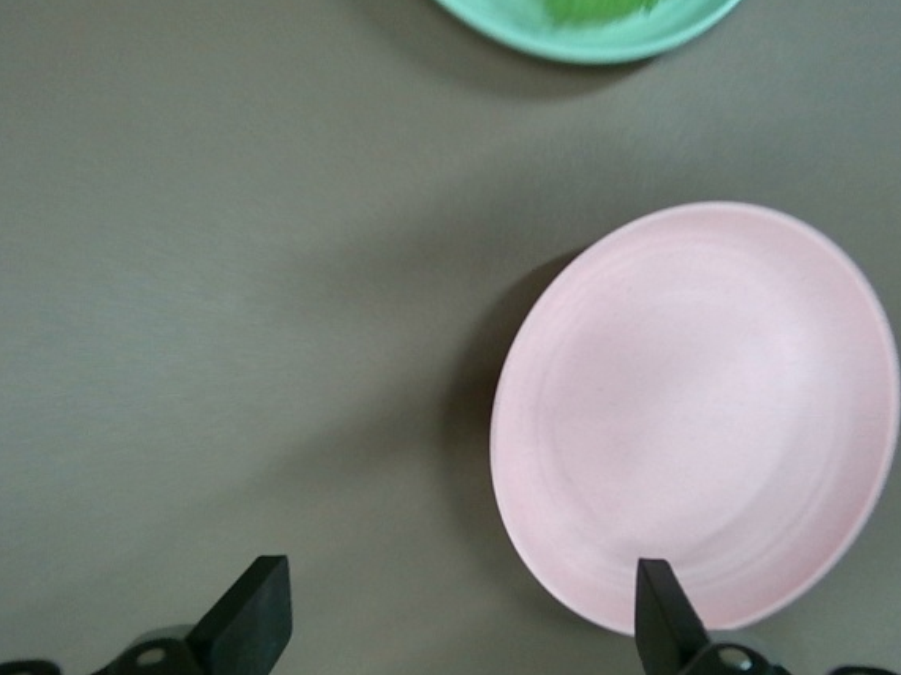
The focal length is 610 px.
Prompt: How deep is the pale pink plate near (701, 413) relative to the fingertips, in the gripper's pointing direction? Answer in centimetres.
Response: 13.7 cm

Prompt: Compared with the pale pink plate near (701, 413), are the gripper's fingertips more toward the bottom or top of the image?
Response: Bottom

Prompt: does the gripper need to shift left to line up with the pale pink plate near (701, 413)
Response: No

